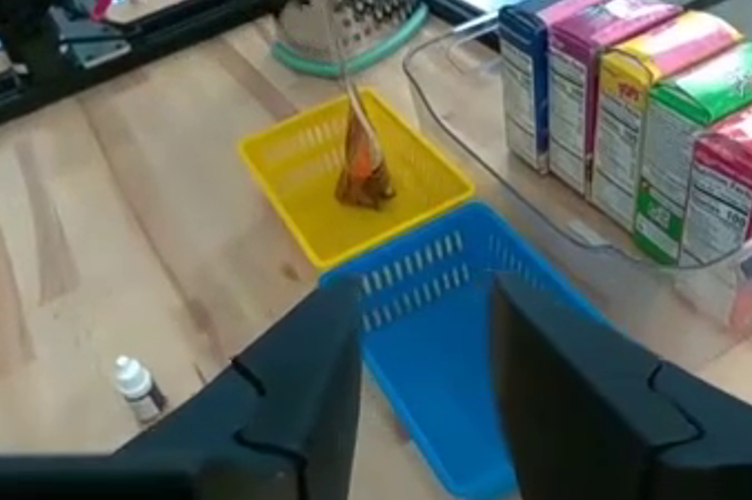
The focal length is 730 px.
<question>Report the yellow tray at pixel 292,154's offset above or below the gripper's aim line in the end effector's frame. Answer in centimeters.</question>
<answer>10.7 down</answer>
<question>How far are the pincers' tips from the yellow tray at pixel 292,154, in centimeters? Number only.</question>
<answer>43.3</answer>
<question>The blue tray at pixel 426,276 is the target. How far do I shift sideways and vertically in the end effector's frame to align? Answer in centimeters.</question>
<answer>2.3 right / 14.9 down</answer>
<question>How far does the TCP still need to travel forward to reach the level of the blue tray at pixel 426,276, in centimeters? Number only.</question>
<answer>30.1</answer>
